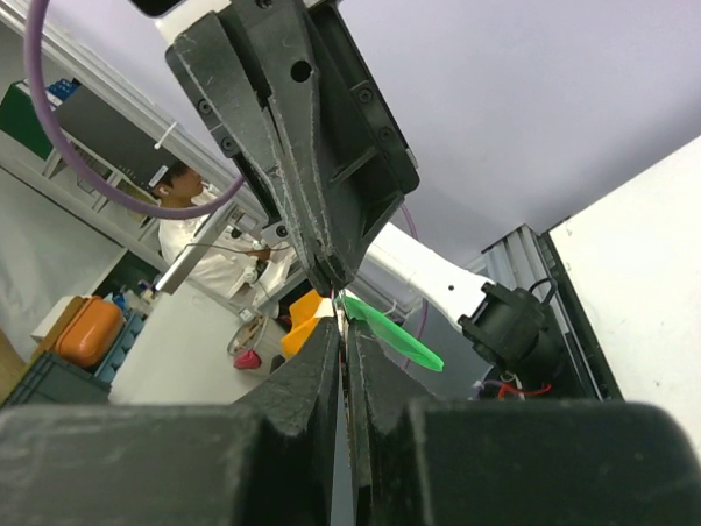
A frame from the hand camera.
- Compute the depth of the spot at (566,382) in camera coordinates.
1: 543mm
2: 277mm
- 1
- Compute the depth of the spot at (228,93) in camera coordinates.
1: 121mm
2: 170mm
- 2
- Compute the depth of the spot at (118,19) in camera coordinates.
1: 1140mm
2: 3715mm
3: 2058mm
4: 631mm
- 4
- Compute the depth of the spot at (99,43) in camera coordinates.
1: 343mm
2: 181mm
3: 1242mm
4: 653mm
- 4
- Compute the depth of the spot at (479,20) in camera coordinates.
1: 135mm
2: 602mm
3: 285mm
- 2
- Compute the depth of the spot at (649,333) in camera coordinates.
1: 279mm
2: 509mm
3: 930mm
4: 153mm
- 2
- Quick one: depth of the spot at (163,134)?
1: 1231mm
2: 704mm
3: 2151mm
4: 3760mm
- 2
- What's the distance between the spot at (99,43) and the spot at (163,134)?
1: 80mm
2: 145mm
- 2
